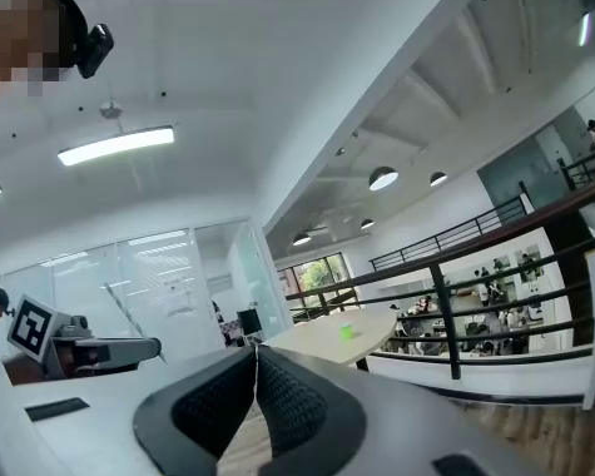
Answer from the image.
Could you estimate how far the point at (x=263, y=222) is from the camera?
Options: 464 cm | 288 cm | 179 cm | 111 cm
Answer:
288 cm
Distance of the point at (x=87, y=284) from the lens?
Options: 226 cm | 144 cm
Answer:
144 cm
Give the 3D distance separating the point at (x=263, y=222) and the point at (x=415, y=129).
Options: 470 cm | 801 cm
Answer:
470 cm
